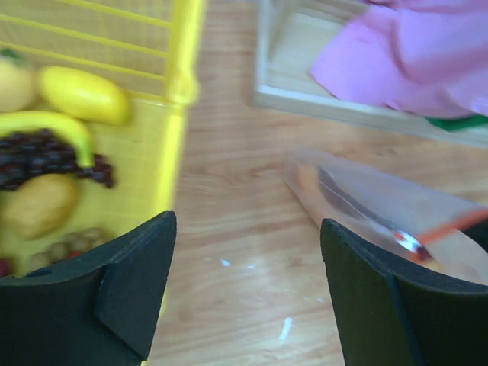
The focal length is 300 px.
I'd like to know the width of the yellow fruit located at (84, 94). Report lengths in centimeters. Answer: roughly 6.4 cm
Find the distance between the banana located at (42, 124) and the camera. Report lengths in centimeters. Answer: The camera is 39.7 cm from the banana located at (42, 124).
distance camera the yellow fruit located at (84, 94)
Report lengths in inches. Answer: 15.8 in or so.
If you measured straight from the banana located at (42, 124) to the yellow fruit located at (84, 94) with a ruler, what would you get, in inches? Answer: approx 2.7 in
